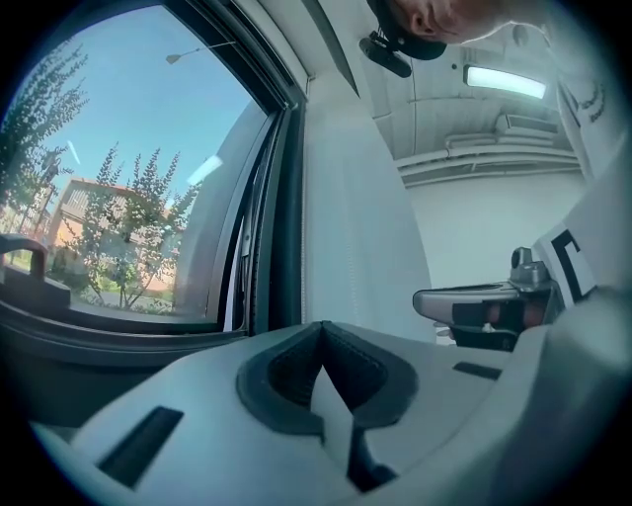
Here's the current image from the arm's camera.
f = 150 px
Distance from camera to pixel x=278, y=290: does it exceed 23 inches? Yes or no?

No.

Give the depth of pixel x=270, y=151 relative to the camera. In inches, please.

13 inches.

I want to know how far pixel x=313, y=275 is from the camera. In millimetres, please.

282 millimetres.

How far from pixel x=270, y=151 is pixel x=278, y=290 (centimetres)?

35 centimetres.

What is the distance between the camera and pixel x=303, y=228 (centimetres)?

32 centimetres.

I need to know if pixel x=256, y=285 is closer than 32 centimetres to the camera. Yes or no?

Yes.

